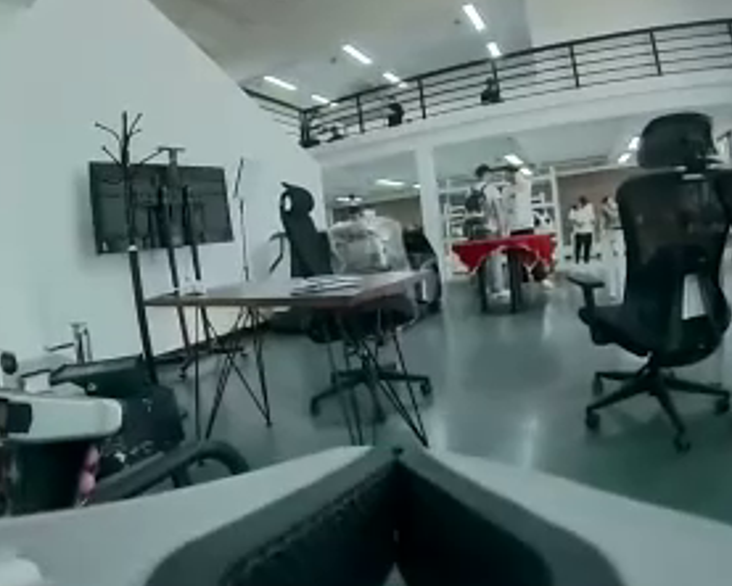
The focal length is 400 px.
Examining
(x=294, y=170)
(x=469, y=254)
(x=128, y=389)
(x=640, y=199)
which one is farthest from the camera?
(x=294, y=170)

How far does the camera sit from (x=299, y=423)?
203.0 centimetres

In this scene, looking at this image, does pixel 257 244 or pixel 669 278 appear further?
pixel 257 244

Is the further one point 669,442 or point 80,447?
point 669,442

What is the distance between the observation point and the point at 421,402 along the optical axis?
6.834 feet

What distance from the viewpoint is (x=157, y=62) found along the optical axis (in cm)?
309.0

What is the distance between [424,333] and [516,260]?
1.187 meters

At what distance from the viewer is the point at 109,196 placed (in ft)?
8.938

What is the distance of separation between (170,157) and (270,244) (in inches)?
57.27

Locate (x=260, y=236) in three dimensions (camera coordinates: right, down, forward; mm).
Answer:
(-1097, -574, 4054)

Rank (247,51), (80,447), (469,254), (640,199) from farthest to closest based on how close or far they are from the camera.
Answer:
(247,51) → (469,254) → (640,199) → (80,447)

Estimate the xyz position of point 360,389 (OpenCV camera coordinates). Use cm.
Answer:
(-3.4, 57.7, 237.0)

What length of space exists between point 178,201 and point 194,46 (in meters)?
1.762

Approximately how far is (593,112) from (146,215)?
18.743ft

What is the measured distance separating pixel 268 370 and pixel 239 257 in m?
1.311

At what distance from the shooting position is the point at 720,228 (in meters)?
1.088

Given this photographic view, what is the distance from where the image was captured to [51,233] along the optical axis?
244.9cm

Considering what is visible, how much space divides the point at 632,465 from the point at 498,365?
125.8cm

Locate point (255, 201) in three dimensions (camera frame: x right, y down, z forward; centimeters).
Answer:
(-115.3, -92.3, 399.2)

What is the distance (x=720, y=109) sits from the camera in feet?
13.601

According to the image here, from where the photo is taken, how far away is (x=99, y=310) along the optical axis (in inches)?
108.92

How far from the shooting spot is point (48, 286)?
7.993ft

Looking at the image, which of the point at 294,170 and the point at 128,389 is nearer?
the point at 128,389
